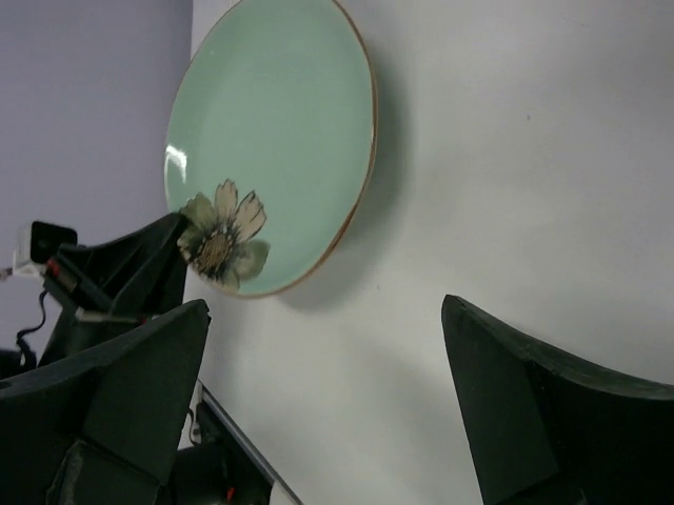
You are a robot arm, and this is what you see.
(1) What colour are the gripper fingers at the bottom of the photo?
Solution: Black
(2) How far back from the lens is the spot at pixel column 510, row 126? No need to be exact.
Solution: 18 cm
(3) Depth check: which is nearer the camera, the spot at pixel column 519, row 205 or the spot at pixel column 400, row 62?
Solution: the spot at pixel column 519, row 205
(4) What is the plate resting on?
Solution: On a white, flat surface
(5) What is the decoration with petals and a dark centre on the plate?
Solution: It is a picture of a flower.
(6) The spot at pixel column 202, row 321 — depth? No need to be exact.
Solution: 14 cm
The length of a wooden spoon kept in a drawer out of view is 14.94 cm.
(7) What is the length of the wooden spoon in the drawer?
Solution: 14.94 cm
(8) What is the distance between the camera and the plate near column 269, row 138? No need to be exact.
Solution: 30 cm
